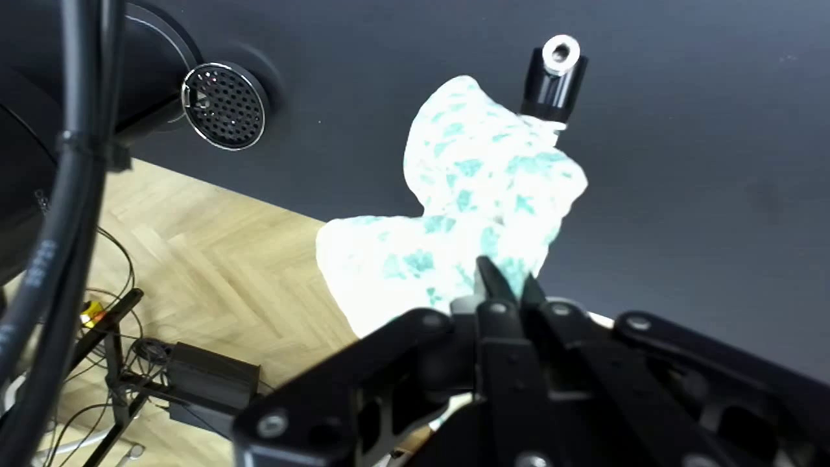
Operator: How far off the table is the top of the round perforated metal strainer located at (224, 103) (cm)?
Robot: ~3.3 cm
